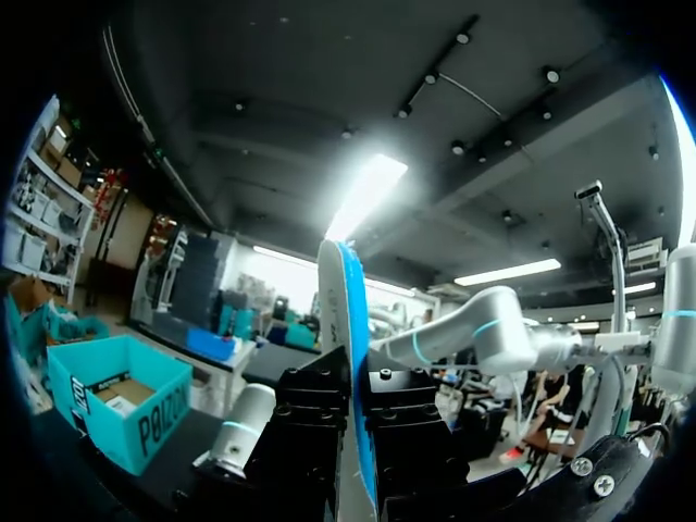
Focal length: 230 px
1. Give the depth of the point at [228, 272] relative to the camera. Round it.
Approximately 203 inches.
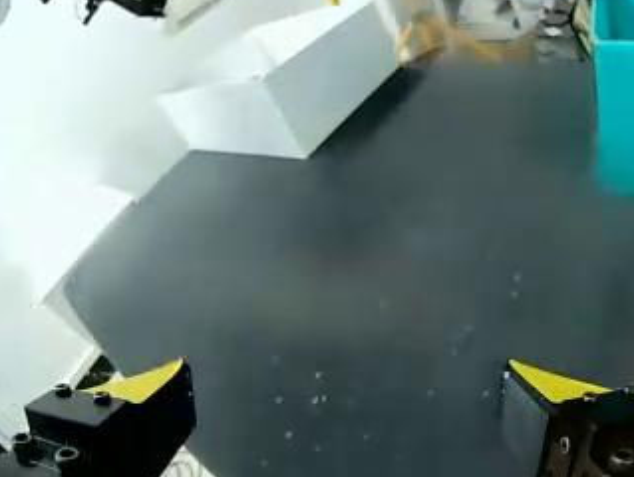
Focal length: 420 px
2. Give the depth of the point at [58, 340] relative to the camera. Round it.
Approximately 60 inches.
